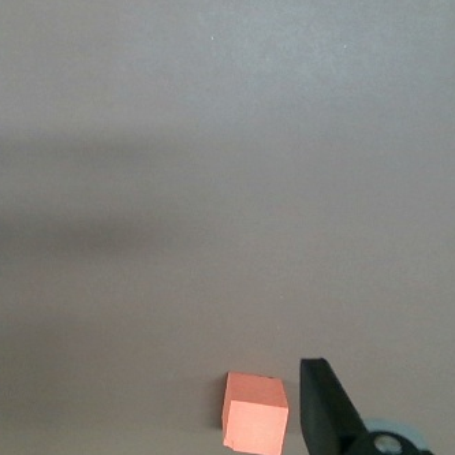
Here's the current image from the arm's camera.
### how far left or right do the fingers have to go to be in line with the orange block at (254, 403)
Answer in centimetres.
9.2 centimetres to the right, approximately.

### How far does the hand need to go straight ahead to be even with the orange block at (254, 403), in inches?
Roughly 14.4 inches.

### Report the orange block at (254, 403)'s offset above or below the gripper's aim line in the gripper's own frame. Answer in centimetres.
It's 22.6 centimetres down.

